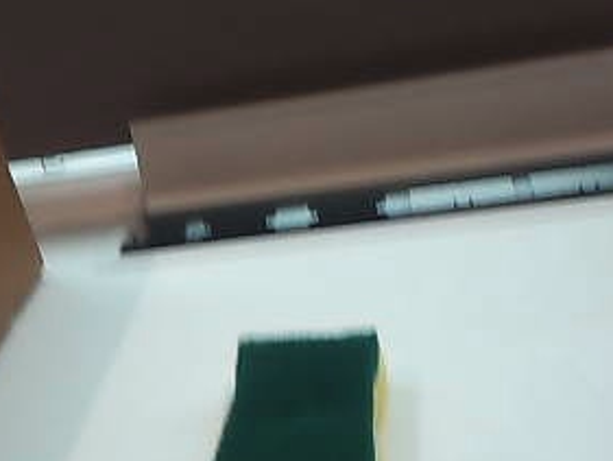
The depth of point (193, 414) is 51 cm.
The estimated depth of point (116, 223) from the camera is 71 cm.
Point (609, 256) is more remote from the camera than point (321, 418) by 13 cm.
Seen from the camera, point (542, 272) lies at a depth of 57 cm.
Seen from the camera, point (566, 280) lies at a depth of 56 cm.
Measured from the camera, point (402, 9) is 70 cm away.
